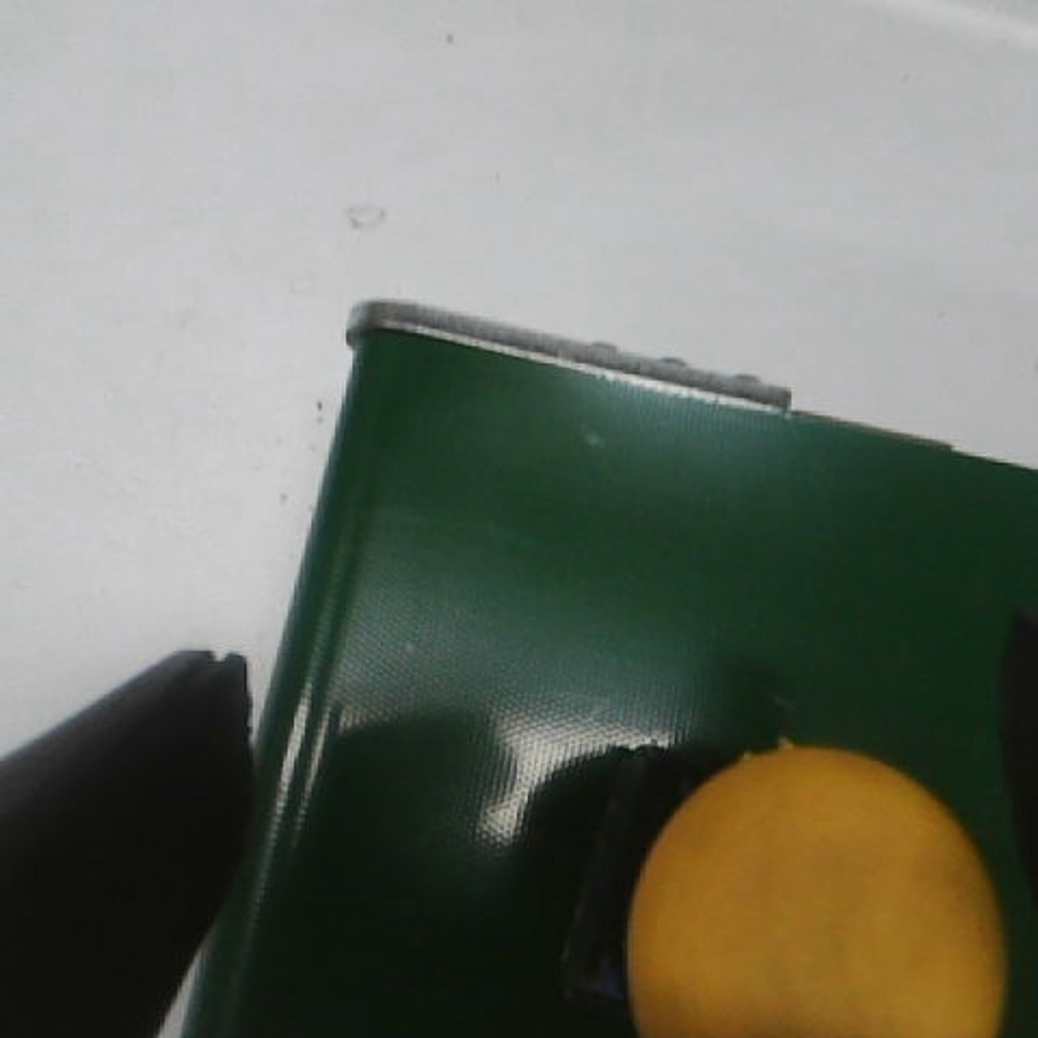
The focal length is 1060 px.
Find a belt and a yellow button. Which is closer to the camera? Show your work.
Belt: at (580, 561), depth ≈ 18.1 cm
Yellow button: at (818, 900), depth ≈ 10.6 cm
Depths: 10.6 < 18.1
Answer: yellow button
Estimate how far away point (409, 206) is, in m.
0.268
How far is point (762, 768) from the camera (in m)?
0.119
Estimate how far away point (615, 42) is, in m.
0.290
